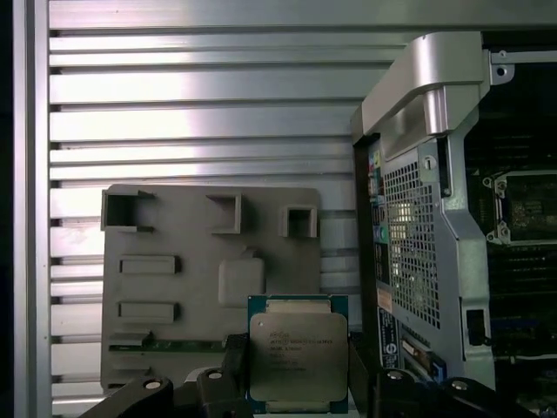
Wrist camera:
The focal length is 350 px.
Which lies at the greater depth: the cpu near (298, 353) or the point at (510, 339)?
The point at (510, 339)
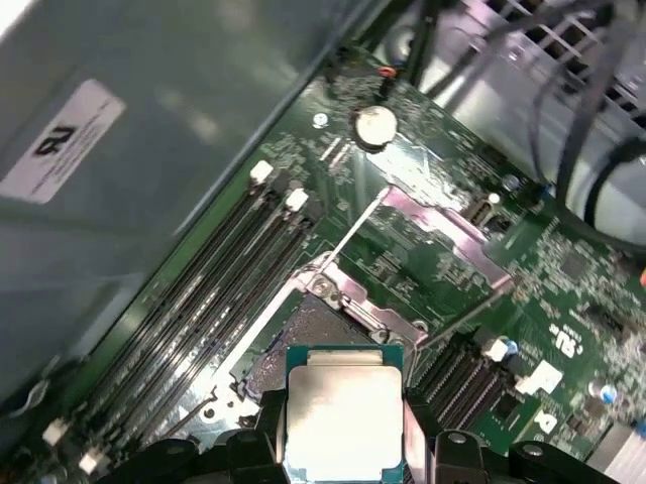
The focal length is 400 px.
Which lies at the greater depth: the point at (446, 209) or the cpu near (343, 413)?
The point at (446, 209)
